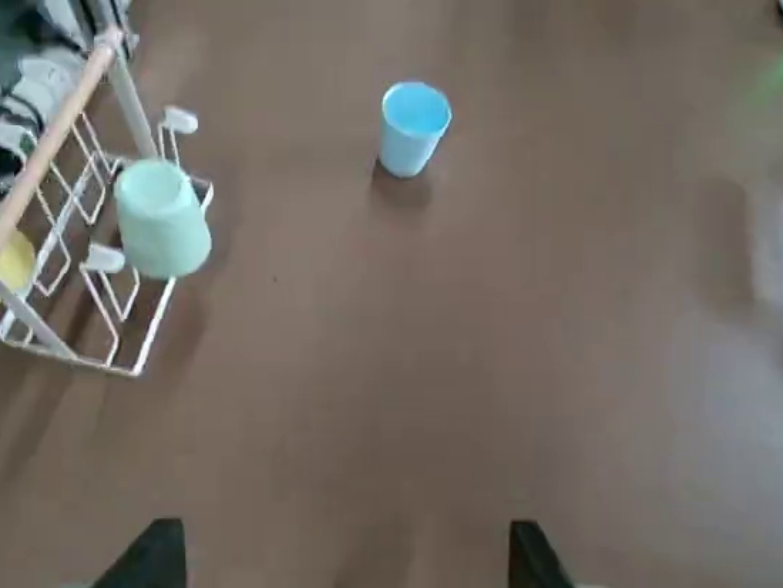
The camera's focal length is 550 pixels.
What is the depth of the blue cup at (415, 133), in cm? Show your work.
Actual span ≈ 10.3 cm
Edges: (412, 176), (419, 83)
Span in pixels = √((419 − 412)² + (176 − 83)²) = 93 px
Distance from the camera = focal length × actual span ÷ span in pixels = 550 × 10.3 ÷ 93 = 60.9 cm
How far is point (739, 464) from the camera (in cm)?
61.0
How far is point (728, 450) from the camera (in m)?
0.61
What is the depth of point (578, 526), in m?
0.55
